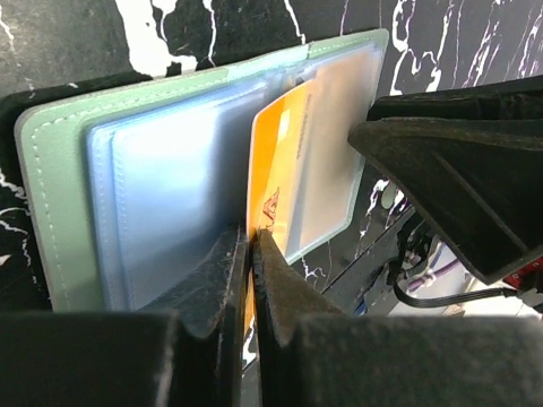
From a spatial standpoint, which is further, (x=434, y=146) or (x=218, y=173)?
(x=434, y=146)

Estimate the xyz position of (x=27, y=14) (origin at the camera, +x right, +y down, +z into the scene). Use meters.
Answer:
(-0.048, -0.037, 0.083)

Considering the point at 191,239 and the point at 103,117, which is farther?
the point at 191,239

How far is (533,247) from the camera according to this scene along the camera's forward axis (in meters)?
0.161

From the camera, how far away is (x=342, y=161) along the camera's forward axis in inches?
7.92

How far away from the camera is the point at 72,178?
0.325 feet

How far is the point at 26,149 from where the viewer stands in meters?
0.089

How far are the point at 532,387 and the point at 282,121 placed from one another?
0.119 meters

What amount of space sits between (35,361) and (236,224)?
118mm

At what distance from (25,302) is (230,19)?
0.306 feet

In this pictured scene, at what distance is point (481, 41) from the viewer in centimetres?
30.0

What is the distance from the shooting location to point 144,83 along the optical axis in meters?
0.107

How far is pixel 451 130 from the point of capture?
16.0cm

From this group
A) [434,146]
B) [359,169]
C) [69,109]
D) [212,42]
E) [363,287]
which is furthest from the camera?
[363,287]

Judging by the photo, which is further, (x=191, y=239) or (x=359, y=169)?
(x=359, y=169)

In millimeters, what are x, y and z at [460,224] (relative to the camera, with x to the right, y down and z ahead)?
(75, 8, 180)

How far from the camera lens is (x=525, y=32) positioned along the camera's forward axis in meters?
0.380

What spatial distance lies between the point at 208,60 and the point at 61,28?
43 mm

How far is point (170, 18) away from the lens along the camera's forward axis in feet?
0.353

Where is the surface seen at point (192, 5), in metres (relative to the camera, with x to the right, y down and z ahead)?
(-0.020, -0.051, 0.111)

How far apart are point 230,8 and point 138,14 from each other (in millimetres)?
30

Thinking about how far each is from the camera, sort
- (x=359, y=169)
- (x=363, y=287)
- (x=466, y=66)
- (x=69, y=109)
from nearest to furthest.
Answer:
1. (x=69, y=109)
2. (x=359, y=169)
3. (x=466, y=66)
4. (x=363, y=287)
